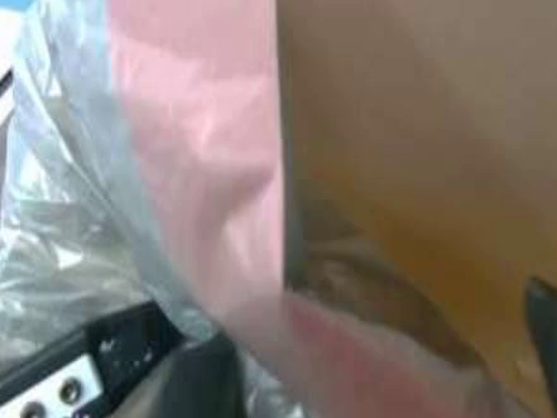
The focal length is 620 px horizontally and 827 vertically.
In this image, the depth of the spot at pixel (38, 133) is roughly 17.2 centimeters.
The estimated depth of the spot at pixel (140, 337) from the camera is 17.9 centimeters.
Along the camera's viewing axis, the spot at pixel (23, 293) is 17.6 centimeters out.
